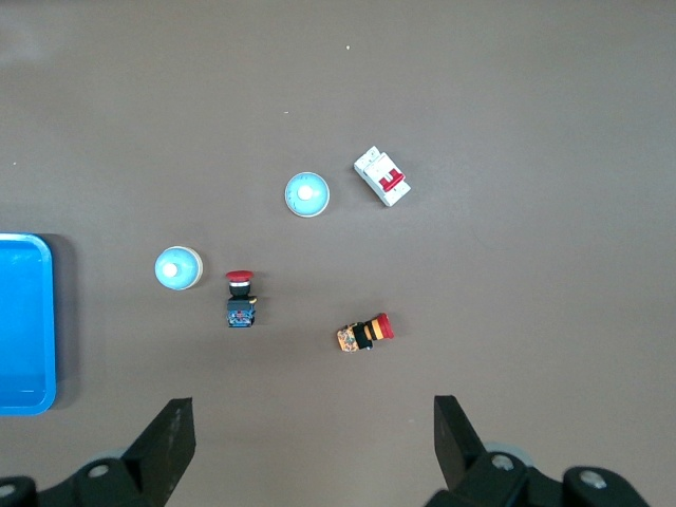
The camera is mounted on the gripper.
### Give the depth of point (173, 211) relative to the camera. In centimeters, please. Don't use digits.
Sixty centimetres

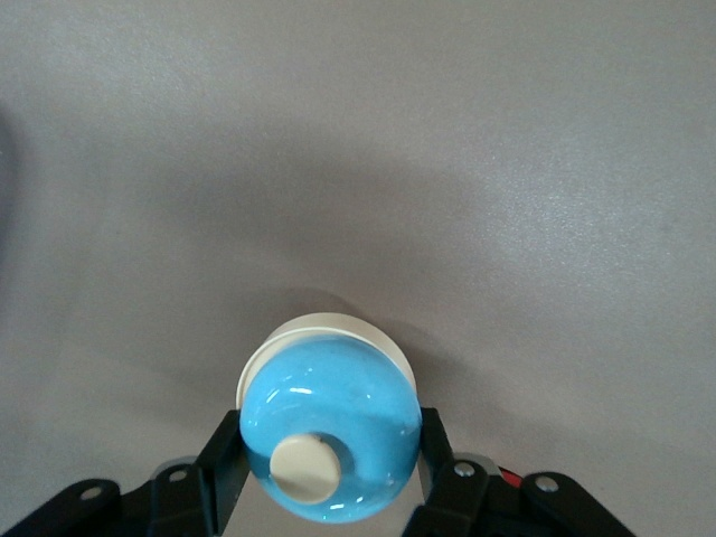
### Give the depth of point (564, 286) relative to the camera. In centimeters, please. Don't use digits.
Seventeen centimetres

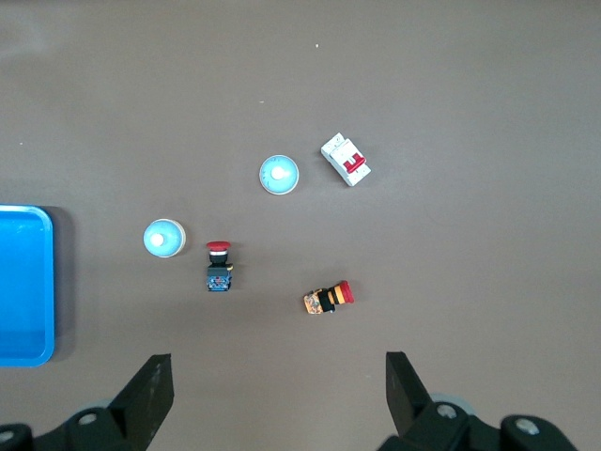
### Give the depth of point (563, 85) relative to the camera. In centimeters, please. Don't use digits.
Fifty-nine centimetres

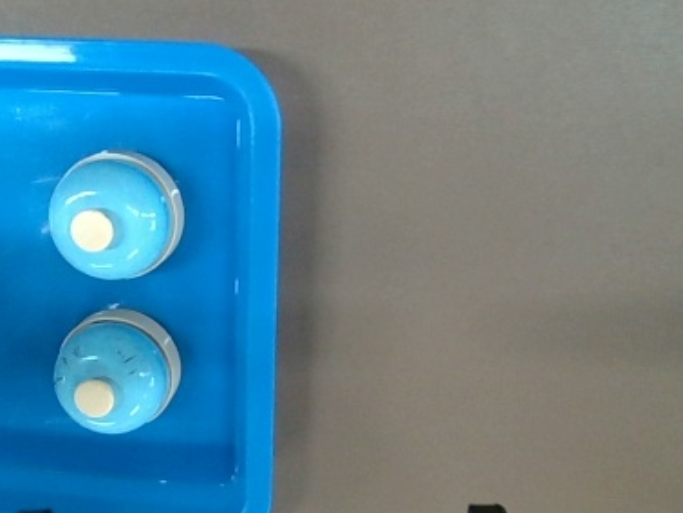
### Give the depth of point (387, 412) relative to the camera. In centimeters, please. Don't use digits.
Thirty-eight centimetres

